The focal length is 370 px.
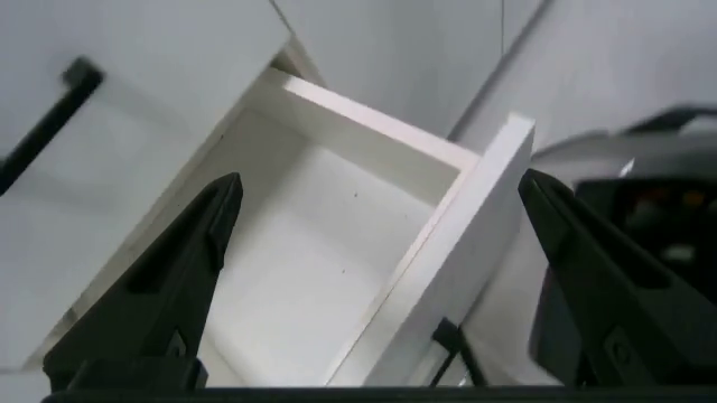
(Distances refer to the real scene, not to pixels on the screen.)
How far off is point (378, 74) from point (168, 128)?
27.0cm

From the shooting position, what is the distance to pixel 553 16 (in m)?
0.811

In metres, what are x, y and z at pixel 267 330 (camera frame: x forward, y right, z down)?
(0.443, -0.110, 0.148)

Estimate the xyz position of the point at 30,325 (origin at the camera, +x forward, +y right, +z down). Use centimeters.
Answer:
(29.2, -26.1, 9.3)

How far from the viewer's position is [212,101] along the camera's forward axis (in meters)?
0.321

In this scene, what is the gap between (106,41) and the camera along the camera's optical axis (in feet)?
0.816

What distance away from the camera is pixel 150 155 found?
0.302 metres

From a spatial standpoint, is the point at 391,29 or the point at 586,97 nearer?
the point at 391,29

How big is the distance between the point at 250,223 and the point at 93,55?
0.293 meters

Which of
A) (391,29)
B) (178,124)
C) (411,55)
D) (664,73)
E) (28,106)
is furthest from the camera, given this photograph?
(664,73)

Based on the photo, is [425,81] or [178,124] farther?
[425,81]

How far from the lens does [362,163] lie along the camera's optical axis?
460 mm

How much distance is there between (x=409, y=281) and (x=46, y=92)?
26.5 centimetres

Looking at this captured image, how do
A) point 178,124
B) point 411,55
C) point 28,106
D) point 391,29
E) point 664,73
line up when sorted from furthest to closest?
point 664,73
point 411,55
point 391,29
point 178,124
point 28,106

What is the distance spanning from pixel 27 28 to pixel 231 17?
0.134 m

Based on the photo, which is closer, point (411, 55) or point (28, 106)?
point (28, 106)

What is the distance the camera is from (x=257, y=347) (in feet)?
1.440

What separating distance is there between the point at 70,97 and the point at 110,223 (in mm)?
108

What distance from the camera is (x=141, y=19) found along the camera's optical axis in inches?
10.13

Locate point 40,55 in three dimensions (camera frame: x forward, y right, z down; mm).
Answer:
(227, -197, -95)

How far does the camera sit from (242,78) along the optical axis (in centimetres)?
33.3

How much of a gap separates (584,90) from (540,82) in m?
0.093

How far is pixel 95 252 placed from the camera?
303 mm
